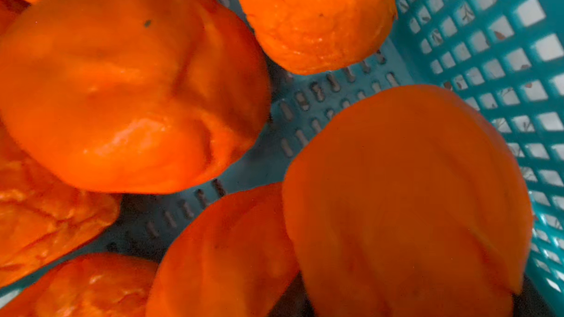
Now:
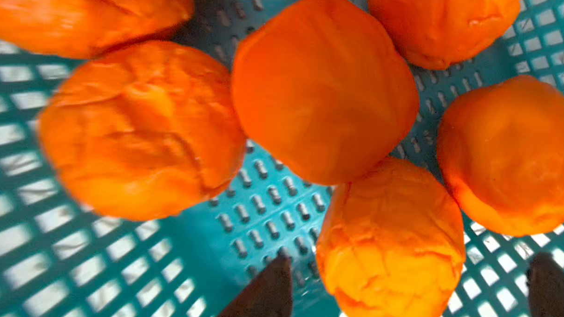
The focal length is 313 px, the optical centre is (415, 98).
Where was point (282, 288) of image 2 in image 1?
on the gripper
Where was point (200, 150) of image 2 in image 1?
out of view
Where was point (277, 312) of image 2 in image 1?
on the gripper
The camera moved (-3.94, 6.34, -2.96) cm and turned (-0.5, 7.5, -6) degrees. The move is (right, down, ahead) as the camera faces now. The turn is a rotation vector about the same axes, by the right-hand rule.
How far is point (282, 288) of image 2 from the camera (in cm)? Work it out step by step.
Match in image 1: it moves with the camera, so can't triangulate
Estimated depth ≈ 8.8 cm
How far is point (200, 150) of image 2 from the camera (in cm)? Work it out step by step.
Match in image 1: out of view, so can't triangulate
Estimated depth ≈ 12.1 cm
